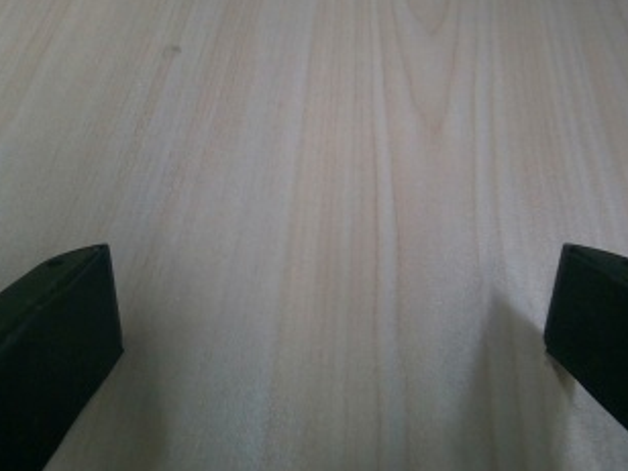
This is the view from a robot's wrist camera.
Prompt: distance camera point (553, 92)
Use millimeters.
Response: 136

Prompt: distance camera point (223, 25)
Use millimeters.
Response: 141

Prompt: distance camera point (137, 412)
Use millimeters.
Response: 88

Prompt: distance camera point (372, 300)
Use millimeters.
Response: 103

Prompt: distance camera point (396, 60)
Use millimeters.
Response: 138

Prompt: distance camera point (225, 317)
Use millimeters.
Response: 99

